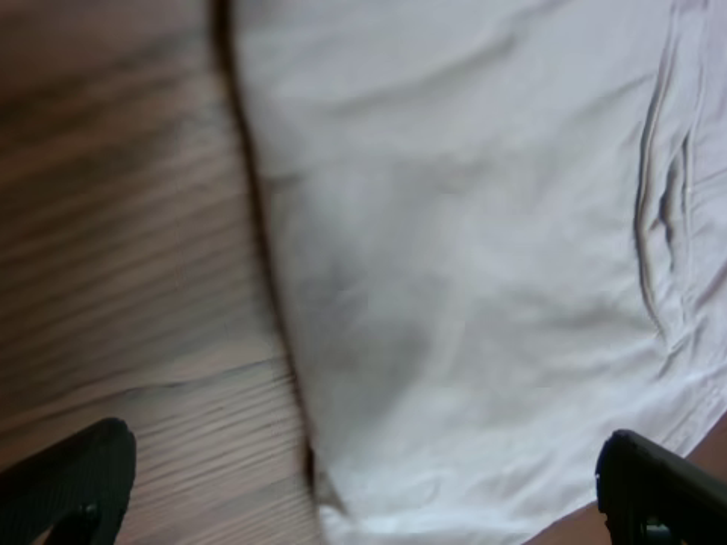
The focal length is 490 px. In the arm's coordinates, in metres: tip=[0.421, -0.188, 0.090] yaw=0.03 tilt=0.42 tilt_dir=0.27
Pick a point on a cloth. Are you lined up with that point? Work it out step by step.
Cloth: pixel (541, 158)
Spot straight below the gripper: (275, 302)
Offset right in the picture ≈ 0.091 m
Offset up in the picture ≈ 0.044 m
Picture right, in the arm's axes = (cos(yaw), sin(yaw)) = (cos(0.03), sin(0.03)) = (1.000, 0.030)
Picture up, in the arm's axes = (-sin(yaw), cos(yaw)) = (-0.030, 1.000)
Move = offset right * picture right + offset up * picture up = 0.091 * (1.000, 0.030) + 0.044 * (-0.030, 1.000) = (0.090, 0.047) m
Target = tip + move = (0.421, -0.188) + (0.090, 0.047) = (0.511, -0.141) m
Distance to move = sqrt(0.090^2 + 0.047^2) = 0.102 m
Lined up (within 0.02 m)? 0.102 >= 0.02, so no
